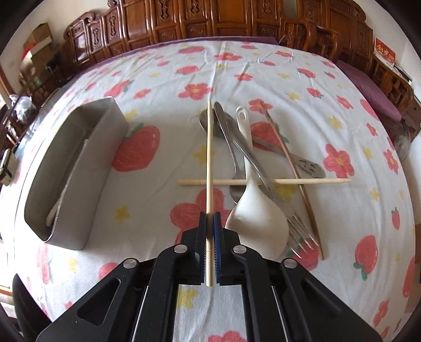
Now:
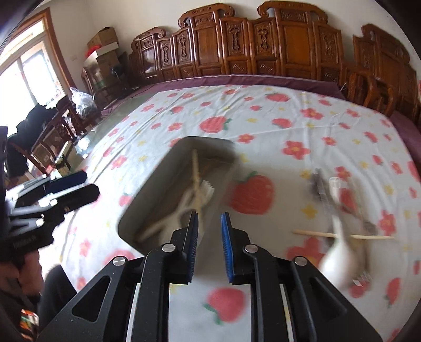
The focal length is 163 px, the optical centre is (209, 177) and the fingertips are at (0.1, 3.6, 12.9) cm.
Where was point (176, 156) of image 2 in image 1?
[69, 129]
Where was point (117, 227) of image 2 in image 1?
[24, 214]
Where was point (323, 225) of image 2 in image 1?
[225, 169]
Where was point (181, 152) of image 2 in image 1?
[73, 124]
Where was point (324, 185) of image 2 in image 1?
[221, 118]
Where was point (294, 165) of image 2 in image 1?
[189, 106]
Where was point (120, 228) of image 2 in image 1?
[26, 215]
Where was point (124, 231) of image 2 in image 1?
[30, 217]
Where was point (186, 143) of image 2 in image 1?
[76, 114]
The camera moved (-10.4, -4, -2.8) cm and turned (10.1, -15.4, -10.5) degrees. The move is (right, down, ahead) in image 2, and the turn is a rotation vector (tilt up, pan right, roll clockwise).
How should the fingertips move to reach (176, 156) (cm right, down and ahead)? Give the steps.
Same point in image 1: (69, 129)
Lens distortion: too large to triangulate
Depth ≈ 29.0 cm
Right of the camera ≈ -5.9 cm
Down from the camera ≈ -3.9 cm
From the fingertips = (right, down, depth) - fingertips = (-5.9, -3.9, 29.0) - (0.1, 3.6, 12.9) = (-6.0, -7.5, 16.1) cm
Would the fingertips close on that exact spot? no
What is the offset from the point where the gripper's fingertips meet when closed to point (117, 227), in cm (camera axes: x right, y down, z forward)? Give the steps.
Same point in image 1: (24, 214)
Lens distortion: too large to triangulate
Depth ≈ 19.1 cm
Right of the camera ≈ -12.7 cm
Down from the camera ≈ 6.9 cm
From the fingertips = (right, down, depth) - fingertips = (-12.7, 6.9, 19.1) - (0.1, 3.6, 12.9) = (-12.8, 3.3, 6.2) cm
Would the fingertips close on that exact spot? no
